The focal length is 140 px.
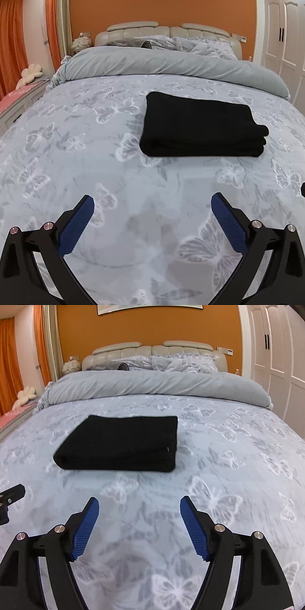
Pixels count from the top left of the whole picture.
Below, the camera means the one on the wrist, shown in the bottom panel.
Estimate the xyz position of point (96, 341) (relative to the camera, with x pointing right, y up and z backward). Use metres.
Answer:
(-0.756, 1.693, -1.482)

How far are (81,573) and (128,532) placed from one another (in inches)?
4.10

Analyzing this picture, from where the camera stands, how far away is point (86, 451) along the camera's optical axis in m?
0.301

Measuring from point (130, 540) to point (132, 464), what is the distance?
0.506ft

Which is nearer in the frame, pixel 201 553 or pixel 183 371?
pixel 201 553

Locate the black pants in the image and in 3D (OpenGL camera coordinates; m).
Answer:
[120,444], at (-0.070, 0.029, -0.311)

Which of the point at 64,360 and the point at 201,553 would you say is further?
the point at 64,360

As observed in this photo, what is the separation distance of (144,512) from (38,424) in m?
0.817

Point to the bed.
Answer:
[244,469]

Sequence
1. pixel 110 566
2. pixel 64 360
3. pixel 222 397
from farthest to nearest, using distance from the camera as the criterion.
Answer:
1. pixel 64 360
2. pixel 222 397
3. pixel 110 566

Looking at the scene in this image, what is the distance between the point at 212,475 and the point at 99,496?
23.7cm

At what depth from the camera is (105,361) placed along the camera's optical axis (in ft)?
3.751

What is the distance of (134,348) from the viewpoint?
1432 mm

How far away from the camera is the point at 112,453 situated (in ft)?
0.960

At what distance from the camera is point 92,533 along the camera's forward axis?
0.660 feet

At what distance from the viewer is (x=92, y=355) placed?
1.491 m

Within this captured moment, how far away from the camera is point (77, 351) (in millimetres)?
1581

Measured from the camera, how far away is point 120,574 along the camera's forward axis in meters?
0.151

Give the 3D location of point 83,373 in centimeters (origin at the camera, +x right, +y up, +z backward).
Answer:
(-56.8, 73.3, -99.3)
